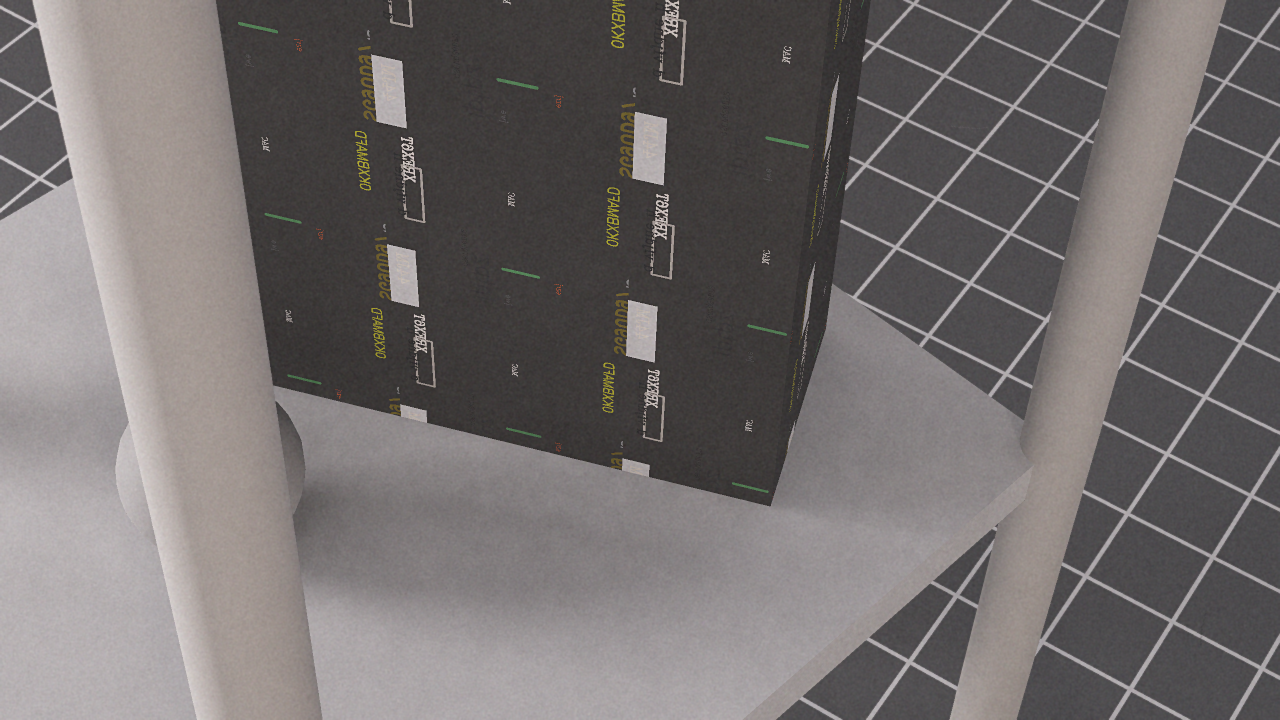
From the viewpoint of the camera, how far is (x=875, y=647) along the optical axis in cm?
91.3

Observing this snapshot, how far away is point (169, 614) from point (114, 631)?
13 millimetres

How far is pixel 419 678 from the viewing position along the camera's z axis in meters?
0.506

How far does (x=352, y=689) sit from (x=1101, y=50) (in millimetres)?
755

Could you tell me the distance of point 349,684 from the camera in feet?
1.656

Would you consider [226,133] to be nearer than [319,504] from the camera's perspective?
Yes

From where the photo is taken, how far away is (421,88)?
46.8 cm

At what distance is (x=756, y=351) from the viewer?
50.0cm

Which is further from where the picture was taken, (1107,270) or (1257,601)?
(1257,601)

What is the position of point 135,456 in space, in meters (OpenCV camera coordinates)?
(-0.112, 0.021, 0.501)

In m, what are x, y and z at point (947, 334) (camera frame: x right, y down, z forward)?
(0.140, -0.012, 1.025)

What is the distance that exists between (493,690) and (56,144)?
2.167ft

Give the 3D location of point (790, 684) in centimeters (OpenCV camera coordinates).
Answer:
(3.4, 7.4, 51.2)

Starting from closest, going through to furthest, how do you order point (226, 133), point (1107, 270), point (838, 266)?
1. point (226, 133)
2. point (1107, 270)
3. point (838, 266)

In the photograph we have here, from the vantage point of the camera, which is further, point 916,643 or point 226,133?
point 916,643

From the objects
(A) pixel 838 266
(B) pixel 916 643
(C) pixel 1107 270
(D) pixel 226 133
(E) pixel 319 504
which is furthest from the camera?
(A) pixel 838 266

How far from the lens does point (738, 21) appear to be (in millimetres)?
431

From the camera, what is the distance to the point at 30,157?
1.083 meters

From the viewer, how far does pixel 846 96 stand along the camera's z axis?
1.611 feet

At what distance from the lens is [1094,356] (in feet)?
1.694

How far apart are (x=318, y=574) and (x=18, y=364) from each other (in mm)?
102

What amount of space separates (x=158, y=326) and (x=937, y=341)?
0.786 m

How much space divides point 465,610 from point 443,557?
1.6 cm
